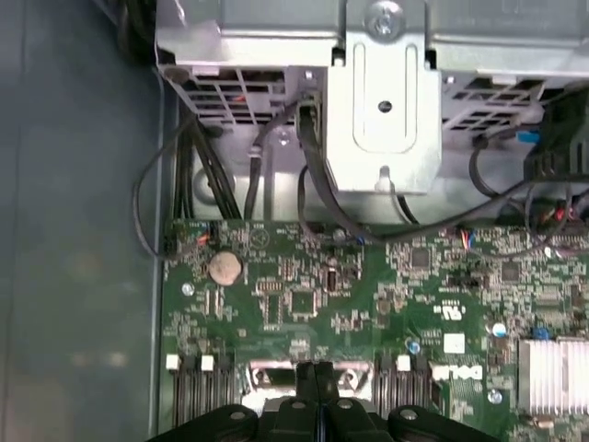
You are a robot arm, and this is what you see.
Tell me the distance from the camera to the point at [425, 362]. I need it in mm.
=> 212 mm
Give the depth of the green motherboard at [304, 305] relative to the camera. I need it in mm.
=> 231 mm
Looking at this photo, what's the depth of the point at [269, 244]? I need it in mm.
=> 232 mm
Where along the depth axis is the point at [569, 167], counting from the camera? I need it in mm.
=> 161 mm
